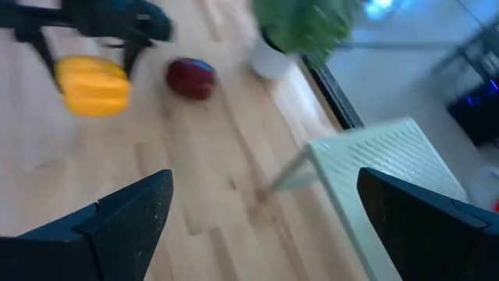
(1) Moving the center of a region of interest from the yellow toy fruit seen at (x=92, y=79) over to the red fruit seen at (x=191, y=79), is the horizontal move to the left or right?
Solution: right
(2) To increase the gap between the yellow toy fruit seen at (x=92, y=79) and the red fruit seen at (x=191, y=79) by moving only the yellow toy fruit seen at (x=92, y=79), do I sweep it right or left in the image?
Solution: left
